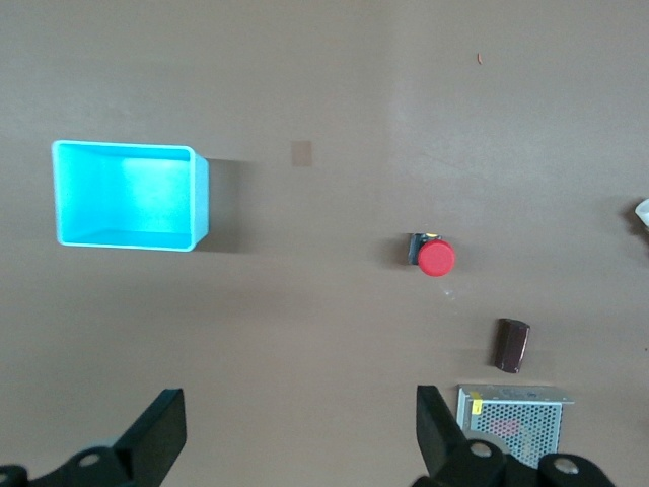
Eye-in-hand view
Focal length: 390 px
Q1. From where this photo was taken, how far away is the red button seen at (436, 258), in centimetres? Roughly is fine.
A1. About 40 centimetres from the camera.

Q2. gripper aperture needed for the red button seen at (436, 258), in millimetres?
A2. 37 millimetres or so.

